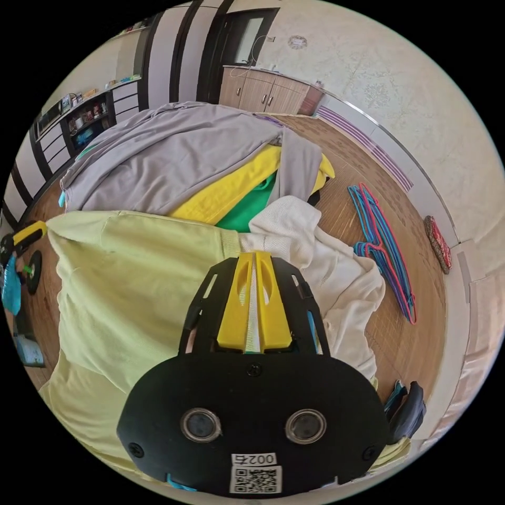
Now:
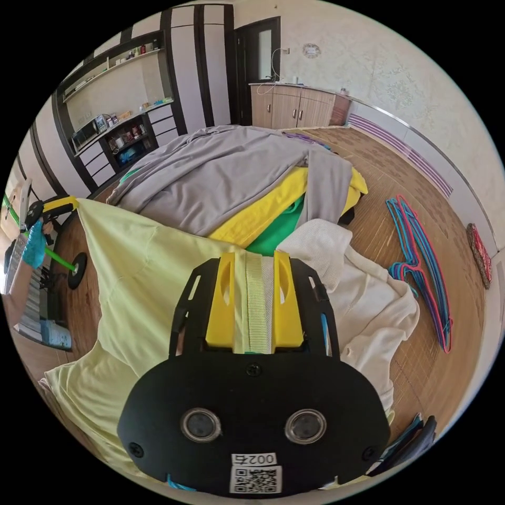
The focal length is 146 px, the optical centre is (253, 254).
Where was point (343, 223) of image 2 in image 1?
[311, 203]
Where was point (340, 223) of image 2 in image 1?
[309, 202]
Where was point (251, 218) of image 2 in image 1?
[222, 192]
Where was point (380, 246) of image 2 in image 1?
[343, 227]
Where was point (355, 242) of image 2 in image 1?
[321, 222]
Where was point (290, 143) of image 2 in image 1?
[261, 123]
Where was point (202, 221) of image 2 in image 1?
[167, 196]
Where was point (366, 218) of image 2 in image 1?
[330, 201]
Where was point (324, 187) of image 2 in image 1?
[296, 167]
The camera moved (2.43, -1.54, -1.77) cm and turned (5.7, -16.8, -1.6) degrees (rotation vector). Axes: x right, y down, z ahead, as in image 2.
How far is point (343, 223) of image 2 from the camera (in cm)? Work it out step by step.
Same point in image 1: (311, 203)
Lens distortion: too large to triangulate
Estimated depth ~ 33.8 cm
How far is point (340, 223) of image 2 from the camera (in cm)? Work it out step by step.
Same point in image 1: (309, 202)
Lens distortion: too large to triangulate
Estimated depth ~ 34.8 cm
